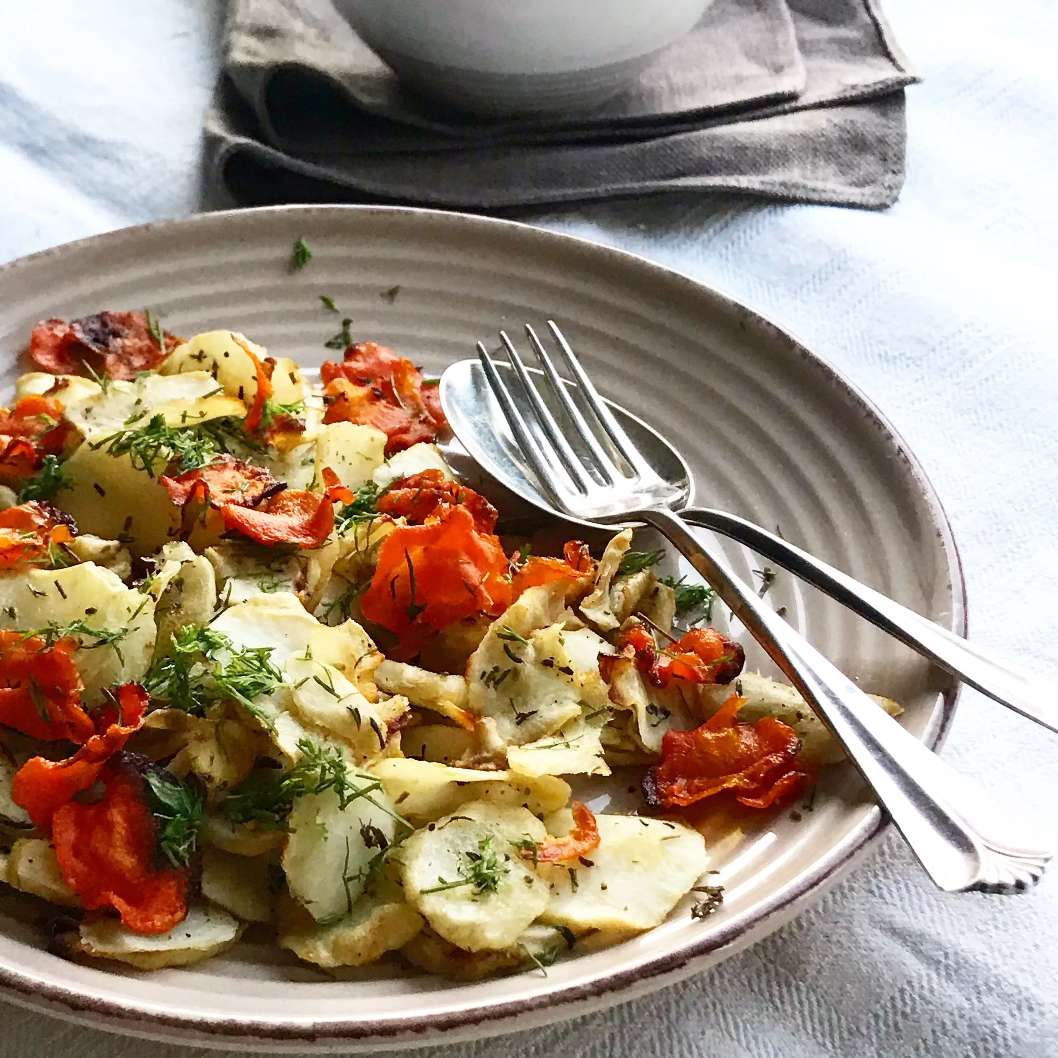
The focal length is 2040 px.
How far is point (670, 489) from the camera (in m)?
0.533
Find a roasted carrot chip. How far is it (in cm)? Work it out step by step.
Pixel: (120, 855)
Edges: (37, 760), (161, 932)
Size in the image = √((161 - 37)² + (932 - 760)²) = 212 px
True size ≈ 4.4 cm
Distance = focal length · true size / size in the image = 2040 · 4.4 / 212 = 42.3 cm
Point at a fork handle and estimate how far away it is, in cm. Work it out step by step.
Pixel: (882, 748)
Edges: (650, 508), (1021, 887)
Size in the image = √((1021 - 650)² + (887 - 508)²) = 530 px
True size ≈ 10.9 cm
Distance = focal length · true size / size in the image = 2040 · 10.9 / 530 = 42.0 cm
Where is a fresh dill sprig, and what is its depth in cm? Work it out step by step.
Pixel: (305, 783)
Edges: (224, 804), (381, 780)
Size in the image = √((381 - 224)² + (804 - 780)²) = 159 px
True size ≈ 3.3 cm
Distance = focal length · true size / size in the image = 2040 · 3.3 / 159 = 42.3 cm
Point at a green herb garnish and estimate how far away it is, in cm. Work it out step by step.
Pixel: (175, 815)
Edges: (162, 771), (187, 864)
Size in the image = √((187 - 162)² + (864 - 771)²) = 96 px
True size ≈ 2.0 cm
Distance = focal length · true size / size in the image = 2040 · 2.0 / 96 = 42.5 cm
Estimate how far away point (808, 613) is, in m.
0.504
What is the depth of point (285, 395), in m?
0.544
